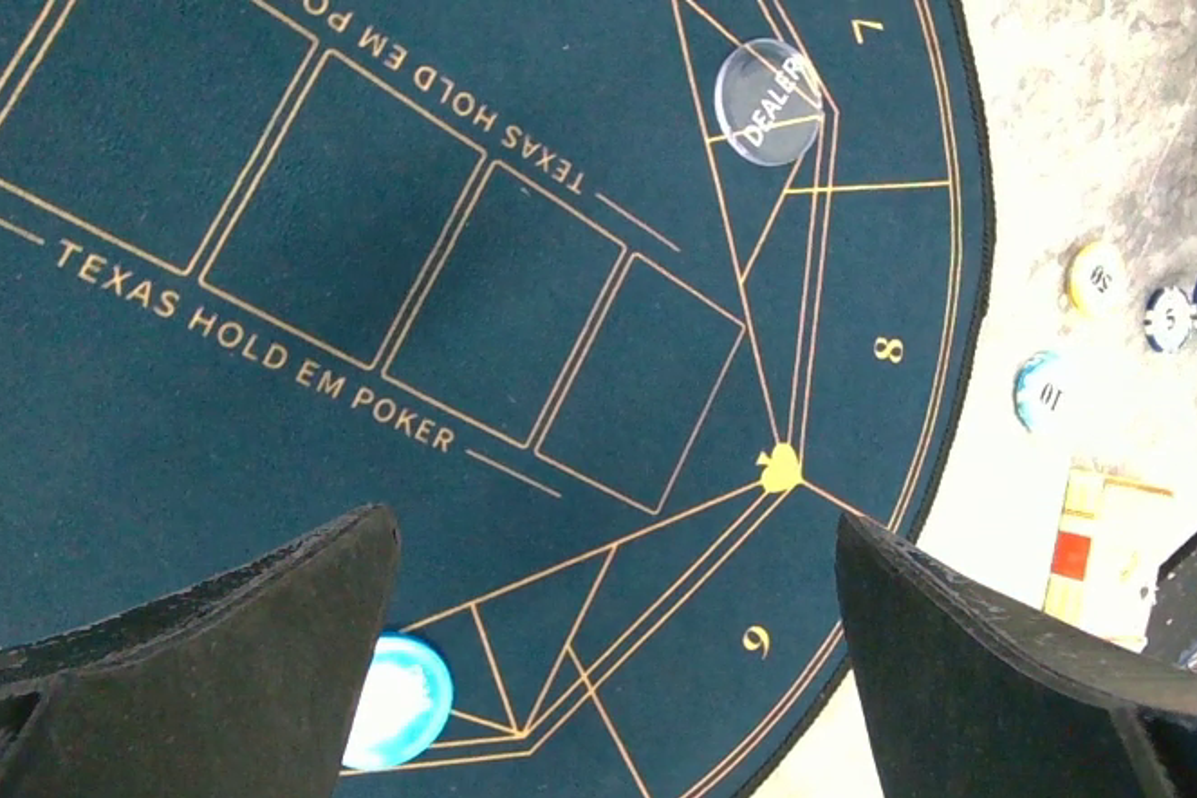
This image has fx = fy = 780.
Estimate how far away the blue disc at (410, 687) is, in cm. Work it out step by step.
Actual size ~ 4.9 cm
Edge pixels: (387, 769), (424, 641)
Apparent size = sqrt((424 - 387)**2 + (769 - 641)**2) = 133 px
Depth = focal length * actual size / apparent size = 780 * 4.9 / 133 = 28.7 cm
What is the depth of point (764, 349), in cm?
33.9
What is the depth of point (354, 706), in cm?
13.1
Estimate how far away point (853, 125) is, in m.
0.34
